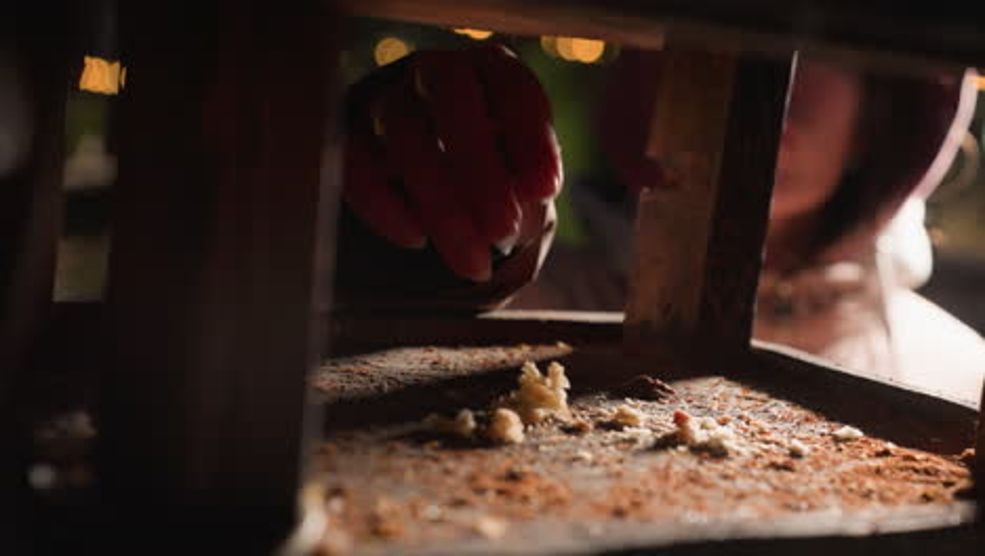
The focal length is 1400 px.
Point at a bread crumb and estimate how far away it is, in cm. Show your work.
Location: (539, 394)
Endpoints: (501, 407), (569, 382)
Span in the image = √((569 − 501)² + (407 − 382)²) = 72 px
True span ≈ 2.9 cm
Distance = focal length × true span / span in the image = 1400 × 2.9 / 72 = 56.4 cm
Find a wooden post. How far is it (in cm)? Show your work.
Location: (706, 201)
Endpoints: (680, 346), (731, 55)
Span in the image = √((731 − 680)² + (346 − 55)²) = 295 px
True span ≈ 14.3 cm
Distance = focal length × true span / span in the image = 1400 × 14.3 / 295 = 67.9 cm
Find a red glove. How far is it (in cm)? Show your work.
Location: (451, 152)
Endpoints: (398, 245), (508, 51)
Span in the image = √((508 − 398)² + (245 − 51)²) = 223 px
True span ≈ 11.0 cm
Distance = focal length × true span / span in the image = 1400 × 11.0 / 223 = 69.1 cm
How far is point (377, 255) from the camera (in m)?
0.755
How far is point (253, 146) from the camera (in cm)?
42.4
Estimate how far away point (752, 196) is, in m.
0.678
